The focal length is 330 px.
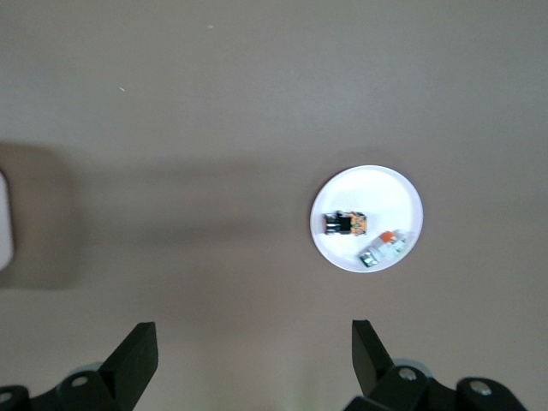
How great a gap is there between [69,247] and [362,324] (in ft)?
1.937

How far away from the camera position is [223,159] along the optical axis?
542 mm

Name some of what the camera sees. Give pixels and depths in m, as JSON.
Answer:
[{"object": "orange switch", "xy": [344, 225], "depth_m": 0.538}]

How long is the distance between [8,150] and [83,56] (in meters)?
0.200

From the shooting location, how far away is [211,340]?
2.029ft

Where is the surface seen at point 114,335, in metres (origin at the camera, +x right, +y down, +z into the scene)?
(-0.303, 0.241, 0.616)

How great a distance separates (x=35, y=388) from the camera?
25.20 inches

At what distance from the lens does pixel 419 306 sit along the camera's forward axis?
0.603 meters

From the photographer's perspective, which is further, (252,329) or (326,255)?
(252,329)

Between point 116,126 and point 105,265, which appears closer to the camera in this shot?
point 116,126

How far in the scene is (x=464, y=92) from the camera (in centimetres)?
51.8

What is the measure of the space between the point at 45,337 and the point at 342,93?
690 mm

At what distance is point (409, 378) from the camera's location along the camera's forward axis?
101 millimetres

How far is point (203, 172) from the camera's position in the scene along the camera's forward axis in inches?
21.52

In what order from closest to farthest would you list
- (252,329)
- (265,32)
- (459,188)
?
(265,32), (459,188), (252,329)

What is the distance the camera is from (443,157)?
1.774ft

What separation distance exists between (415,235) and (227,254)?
323 millimetres

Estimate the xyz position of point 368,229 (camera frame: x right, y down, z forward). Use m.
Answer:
(0.158, 0.039, 0.565)
